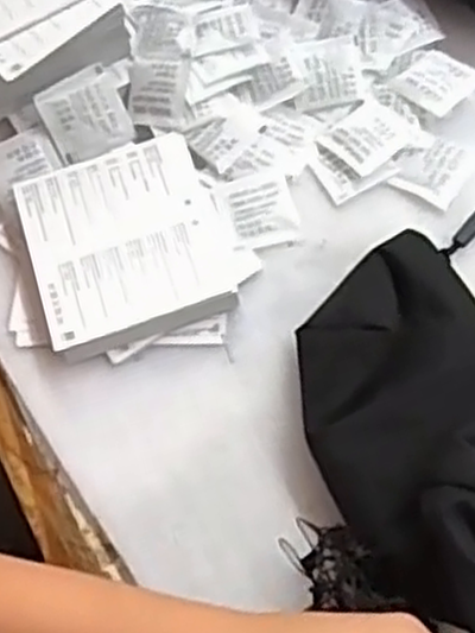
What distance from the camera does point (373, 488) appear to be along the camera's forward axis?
1.264 feet

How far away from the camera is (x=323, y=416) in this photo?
1.347 ft

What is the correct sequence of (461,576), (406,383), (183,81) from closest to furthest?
1. (461,576)
2. (406,383)
3. (183,81)

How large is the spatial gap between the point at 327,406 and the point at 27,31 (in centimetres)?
25.0

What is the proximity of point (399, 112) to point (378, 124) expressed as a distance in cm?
1.5

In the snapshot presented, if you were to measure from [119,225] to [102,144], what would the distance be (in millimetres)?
59

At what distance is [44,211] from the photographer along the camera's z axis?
1.577 ft

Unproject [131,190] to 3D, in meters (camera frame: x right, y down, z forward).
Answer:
(-0.056, -0.067, 0.484)

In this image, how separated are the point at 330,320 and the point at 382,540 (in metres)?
0.114

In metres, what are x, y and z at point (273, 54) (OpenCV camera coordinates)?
(0.021, -0.150, 0.511)

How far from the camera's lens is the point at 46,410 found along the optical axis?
1.504ft

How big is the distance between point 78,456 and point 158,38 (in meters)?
0.235

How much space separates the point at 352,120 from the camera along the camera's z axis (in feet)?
1.642

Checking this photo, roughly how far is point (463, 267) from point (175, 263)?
147 millimetres

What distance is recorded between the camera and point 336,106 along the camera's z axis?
50.6 cm

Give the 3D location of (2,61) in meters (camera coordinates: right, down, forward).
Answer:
(-0.120, -0.132, 0.475)

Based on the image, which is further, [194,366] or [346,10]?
[346,10]

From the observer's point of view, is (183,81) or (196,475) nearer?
(196,475)

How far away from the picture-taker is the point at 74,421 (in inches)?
17.86

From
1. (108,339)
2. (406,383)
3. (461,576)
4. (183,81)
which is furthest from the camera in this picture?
(183,81)

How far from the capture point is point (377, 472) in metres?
0.388

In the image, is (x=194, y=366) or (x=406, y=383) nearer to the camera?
(x=406, y=383)

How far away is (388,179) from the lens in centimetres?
48.4
